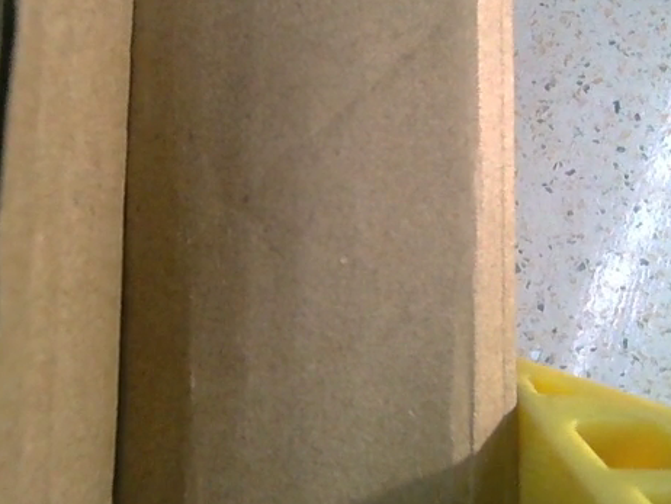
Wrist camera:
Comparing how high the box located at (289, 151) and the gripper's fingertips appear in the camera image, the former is higher.
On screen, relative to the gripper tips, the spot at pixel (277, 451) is lower.
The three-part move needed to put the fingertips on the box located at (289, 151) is 0 centimetres to the left, 5 centimetres up and 1 centimetre back.
